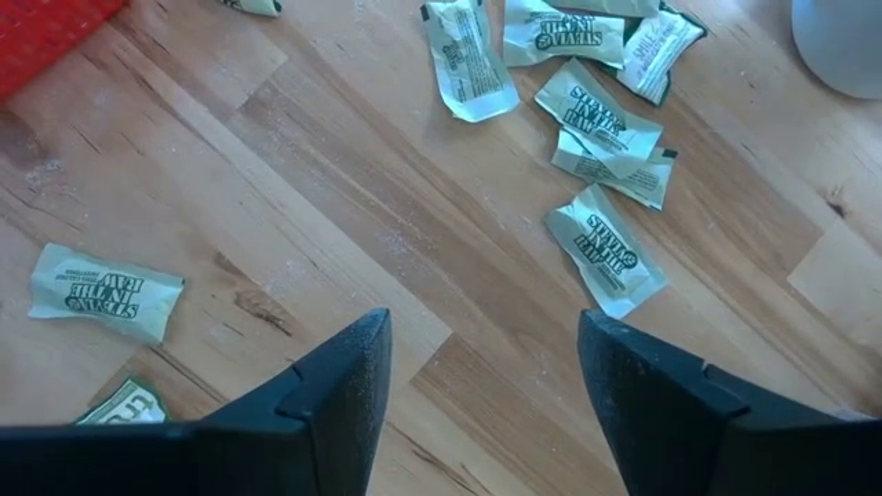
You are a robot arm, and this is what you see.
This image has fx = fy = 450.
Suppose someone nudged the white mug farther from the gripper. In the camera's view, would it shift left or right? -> right
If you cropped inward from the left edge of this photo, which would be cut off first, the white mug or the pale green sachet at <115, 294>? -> the pale green sachet
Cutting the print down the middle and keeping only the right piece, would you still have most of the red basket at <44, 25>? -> no
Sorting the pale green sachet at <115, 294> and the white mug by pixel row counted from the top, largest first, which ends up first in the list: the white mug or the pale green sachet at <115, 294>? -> the pale green sachet
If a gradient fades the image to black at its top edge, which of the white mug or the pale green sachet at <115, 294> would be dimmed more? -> the white mug
